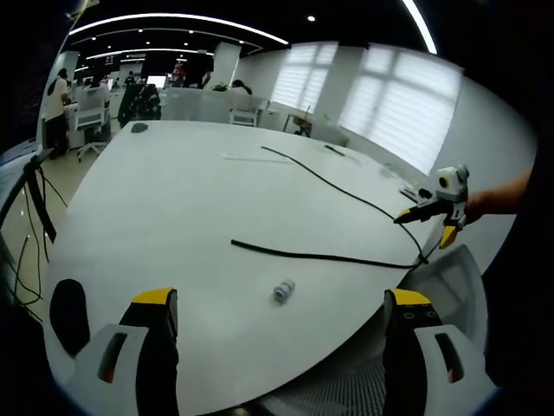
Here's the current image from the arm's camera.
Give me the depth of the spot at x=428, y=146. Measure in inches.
Its depth is about 68 in.
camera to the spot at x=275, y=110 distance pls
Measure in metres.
Its depth is about 4.43 m.
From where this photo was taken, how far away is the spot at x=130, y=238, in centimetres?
Approximately 22 cm.
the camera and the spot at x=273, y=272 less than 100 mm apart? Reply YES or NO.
NO.
